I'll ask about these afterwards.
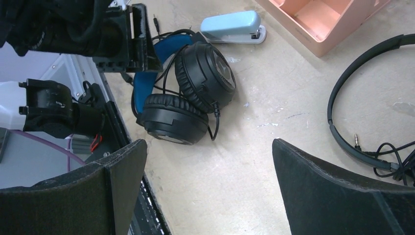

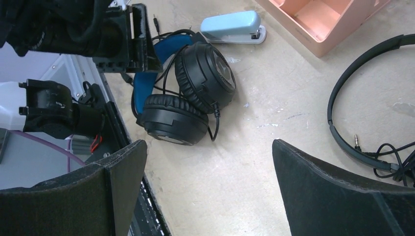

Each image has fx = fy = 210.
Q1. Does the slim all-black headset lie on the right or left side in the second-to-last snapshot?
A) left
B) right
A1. B) right

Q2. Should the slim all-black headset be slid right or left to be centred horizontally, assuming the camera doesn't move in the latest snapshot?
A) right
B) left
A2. B) left

